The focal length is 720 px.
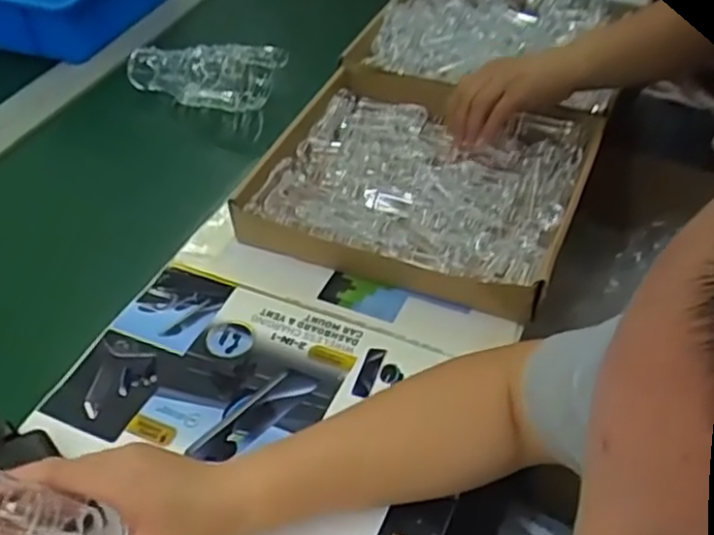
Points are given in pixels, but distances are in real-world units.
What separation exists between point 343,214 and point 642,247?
17.83 inches

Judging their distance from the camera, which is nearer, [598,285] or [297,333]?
[297,333]

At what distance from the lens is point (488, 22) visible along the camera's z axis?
833mm

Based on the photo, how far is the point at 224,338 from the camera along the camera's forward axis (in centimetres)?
62.8

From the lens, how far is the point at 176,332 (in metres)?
0.636

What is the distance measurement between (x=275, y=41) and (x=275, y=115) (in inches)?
13.22

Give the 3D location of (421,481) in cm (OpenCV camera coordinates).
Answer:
(4.4, 14.5, 48.9)

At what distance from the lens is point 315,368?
0.598 meters

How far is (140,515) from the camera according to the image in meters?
0.427

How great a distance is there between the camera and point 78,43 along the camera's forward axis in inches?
42.55

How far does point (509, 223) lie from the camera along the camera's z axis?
2.138ft

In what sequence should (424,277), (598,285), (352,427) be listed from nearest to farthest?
(352,427) → (424,277) → (598,285)

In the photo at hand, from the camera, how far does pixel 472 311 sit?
0.628 m

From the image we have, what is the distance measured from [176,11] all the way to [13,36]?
0.268 m

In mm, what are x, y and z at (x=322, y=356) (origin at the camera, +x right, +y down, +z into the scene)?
(-29, 75, 606)

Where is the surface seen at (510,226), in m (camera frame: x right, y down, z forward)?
(0.139, -0.037, 0.649)

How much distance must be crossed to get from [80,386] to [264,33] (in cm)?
77.1

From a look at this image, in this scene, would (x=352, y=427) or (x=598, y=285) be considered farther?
(x=598, y=285)

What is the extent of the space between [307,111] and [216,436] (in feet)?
1.128

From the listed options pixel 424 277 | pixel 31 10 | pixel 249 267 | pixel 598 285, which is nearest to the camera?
pixel 424 277

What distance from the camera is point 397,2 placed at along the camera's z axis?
876 millimetres

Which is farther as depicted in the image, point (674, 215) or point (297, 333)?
point (674, 215)

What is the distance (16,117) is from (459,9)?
57.6 centimetres
